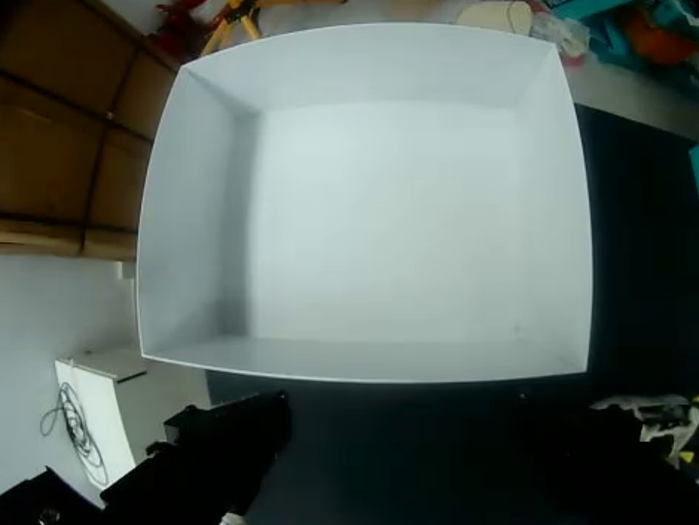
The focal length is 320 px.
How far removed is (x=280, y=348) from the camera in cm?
30.7

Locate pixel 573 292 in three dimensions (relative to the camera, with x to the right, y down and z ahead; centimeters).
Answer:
(17.2, 2.1, 19.8)

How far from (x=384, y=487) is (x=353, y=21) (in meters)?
1.535

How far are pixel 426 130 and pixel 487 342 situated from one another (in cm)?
25.8

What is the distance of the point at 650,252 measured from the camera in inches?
11.19

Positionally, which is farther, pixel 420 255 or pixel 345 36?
pixel 420 255

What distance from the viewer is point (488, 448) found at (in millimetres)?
308

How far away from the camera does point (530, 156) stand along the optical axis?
0.287 metres

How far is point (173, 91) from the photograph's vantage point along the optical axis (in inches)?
9.84

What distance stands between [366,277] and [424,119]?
20.2cm

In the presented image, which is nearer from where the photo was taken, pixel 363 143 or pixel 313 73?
pixel 313 73

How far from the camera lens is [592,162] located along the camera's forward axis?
30.8 cm

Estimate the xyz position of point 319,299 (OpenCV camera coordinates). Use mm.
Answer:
(-35, 42, 354)

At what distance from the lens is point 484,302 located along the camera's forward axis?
1.060ft

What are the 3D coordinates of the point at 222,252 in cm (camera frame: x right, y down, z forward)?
(-16.3, -1.5, 37.8)

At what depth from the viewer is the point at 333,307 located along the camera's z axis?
351 mm

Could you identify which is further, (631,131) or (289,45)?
(631,131)

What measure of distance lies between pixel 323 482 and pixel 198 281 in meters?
0.295

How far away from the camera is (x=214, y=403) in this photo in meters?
0.367

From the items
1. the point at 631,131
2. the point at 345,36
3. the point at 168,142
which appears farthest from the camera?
the point at 631,131

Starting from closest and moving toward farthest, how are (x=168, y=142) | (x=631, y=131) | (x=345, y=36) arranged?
(x=345, y=36) < (x=168, y=142) < (x=631, y=131)

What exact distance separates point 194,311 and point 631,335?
1.803 ft

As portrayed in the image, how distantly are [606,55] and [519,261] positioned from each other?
1506 mm
